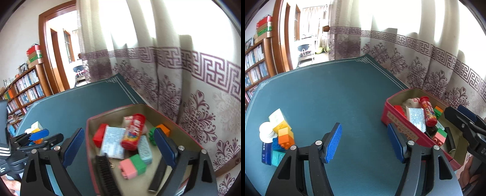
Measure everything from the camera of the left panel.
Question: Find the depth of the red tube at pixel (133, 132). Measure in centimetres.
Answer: 17.9

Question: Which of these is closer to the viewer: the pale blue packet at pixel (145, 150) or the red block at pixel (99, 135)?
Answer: pale blue packet

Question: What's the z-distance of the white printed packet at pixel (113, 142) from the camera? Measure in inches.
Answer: 7.4

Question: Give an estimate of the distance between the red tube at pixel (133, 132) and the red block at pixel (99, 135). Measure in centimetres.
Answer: 8.5

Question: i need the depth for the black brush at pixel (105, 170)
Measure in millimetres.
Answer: 130

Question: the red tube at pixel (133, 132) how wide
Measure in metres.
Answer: 0.034

